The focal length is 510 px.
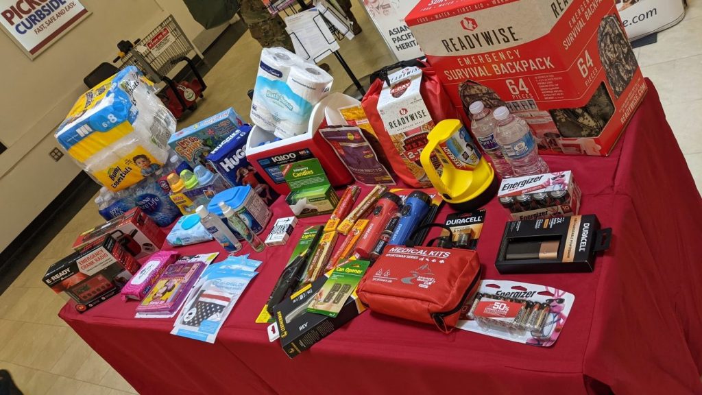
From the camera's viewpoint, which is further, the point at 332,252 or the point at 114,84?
the point at 114,84

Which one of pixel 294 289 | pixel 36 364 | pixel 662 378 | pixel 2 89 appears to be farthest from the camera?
pixel 2 89

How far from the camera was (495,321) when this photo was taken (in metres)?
1.07

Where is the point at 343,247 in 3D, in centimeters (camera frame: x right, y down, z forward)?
(-2, 16, 158)

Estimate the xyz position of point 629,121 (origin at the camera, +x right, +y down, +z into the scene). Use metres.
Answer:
(0.74, -0.20, 1.35)

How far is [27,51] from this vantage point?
5590 mm

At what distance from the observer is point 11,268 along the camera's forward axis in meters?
5.16

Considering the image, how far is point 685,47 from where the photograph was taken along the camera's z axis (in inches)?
114

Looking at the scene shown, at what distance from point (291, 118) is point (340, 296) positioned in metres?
0.73

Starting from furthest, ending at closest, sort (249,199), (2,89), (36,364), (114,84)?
(2,89) > (36,364) > (114,84) > (249,199)

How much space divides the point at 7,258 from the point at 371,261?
5240 millimetres

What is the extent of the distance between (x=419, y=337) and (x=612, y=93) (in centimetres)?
78

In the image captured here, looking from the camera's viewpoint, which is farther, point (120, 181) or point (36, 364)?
point (36, 364)

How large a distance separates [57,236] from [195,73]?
2.33 m

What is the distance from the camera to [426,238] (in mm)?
1455

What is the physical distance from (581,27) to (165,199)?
1830mm

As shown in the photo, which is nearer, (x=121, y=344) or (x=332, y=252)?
(x=332, y=252)

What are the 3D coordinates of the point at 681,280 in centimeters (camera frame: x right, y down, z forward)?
(89, 22, 138)

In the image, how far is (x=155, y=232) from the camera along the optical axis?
2240 millimetres

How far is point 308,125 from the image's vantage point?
5.81ft

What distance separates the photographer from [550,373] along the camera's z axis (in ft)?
3.14

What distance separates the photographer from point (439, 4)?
50.3 inches

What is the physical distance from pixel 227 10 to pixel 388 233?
410cm
